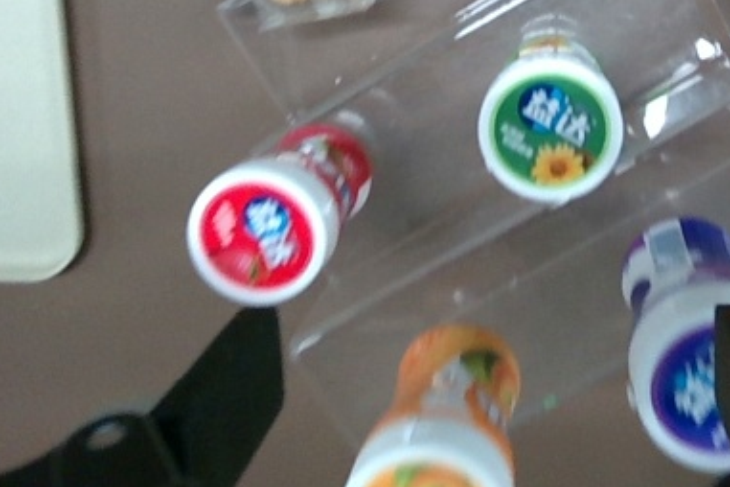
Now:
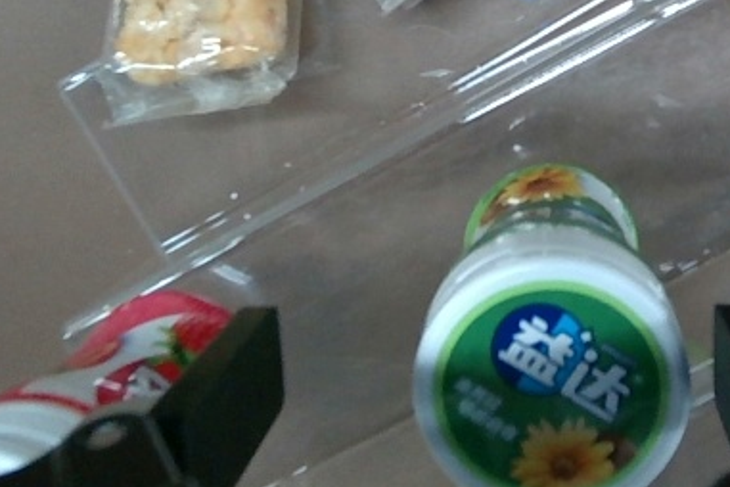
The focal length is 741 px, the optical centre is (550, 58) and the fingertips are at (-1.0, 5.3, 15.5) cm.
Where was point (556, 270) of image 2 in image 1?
[549, 66]
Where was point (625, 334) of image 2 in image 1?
[586, 98]
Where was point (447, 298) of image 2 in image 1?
[493, 85]
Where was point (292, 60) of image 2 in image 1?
out of view
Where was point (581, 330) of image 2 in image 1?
[564, 96]
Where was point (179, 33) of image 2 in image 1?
out of view
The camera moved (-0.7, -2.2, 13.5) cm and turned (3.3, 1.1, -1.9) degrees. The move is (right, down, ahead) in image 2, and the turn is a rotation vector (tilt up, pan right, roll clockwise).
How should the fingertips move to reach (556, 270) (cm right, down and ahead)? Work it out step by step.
Match in image 1: (549, 66)
Lens distortion: small
Corrected for the turn = (549, 66) rotated by (-3.3, -1.1, 1.9) degrees = (534, 108)
Parallax in y = 108 - 270 = -162 px
Pixels from centre = 108 - 58 = 50 px
Depth = (focal length * move down - pixels from centre * move ahead) / parallax = (741 * (-2.2) - 50 * 13.5) / (-162) = (-1630.2 - 675) / (-162) = -2305.2 / (-162) = 14.2 cm
Right of the camera = (x - centre x) * depth / focal length = (556 - 550) * 14.2 / 741 = 0.1 cm
Down from the camera = (y - centre y) * depth / focal length = (270 - 58) * 14.2 / 741 = 4.1 cm
Offset = (right, down, depth) - fingertips = (0.1, 4.1, 14.2) - (-1.0, 5.3, 15.5) = (1.1, -1.2, -1.3) cm
Between the fingers? maybe
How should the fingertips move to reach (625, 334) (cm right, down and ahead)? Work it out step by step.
Match in image 1: (586, 98)
Lens distortion: small
Corrected for the turn = (586, 98) rotated by (-3.3, -1.1, 1.9) degrees = (570, 142)
Parallax in y = 142 - 334 = -192 px
Pixels from centre = 142 - 58 = 84 px
Depth = (focal length * move down - pixels from centre * move ahead) / parallax = (741 * (-2.2) - 84 * 13.5) / (-192) = (-1630.2 - 1134) / (-192) = -2764.2 / (-192) = 14.4 cm
Right of the camera = (x - centre x) * depth / focal length = (625 - 550) * 14.4 / 741 = 1.5 cm
Down from the camera = (y - centre y) * depth / focal length = (334 - 58) * 14.4 / 741 = 5.4 cm
Offset = (right, down, depth) - fingertips = (1.5, 5.4, 14.4) - (-1.0, 5.3, 15.5) = (2.5, 0.1, -1.1) cm
Between the fingers? maybe
